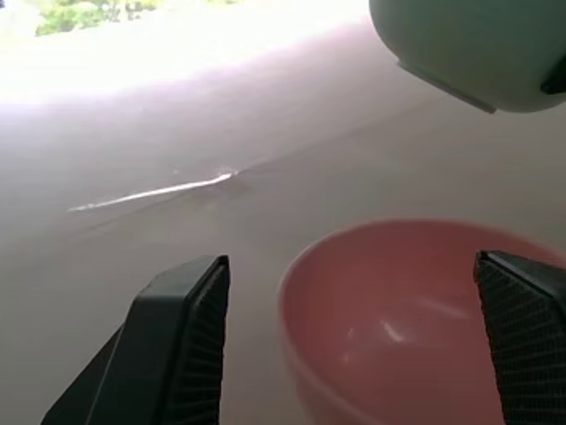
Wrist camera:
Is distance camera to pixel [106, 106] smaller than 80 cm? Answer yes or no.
yes
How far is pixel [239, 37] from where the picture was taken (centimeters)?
It's roughly 71.3 cm from the lens.
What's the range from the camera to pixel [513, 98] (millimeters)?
Close to 271 mm.
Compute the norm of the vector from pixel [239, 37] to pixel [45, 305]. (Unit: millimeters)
Approximately 477 mm.
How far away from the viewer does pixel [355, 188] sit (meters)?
I'd estimate 0.415 m.
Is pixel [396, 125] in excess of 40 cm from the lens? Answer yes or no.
yes
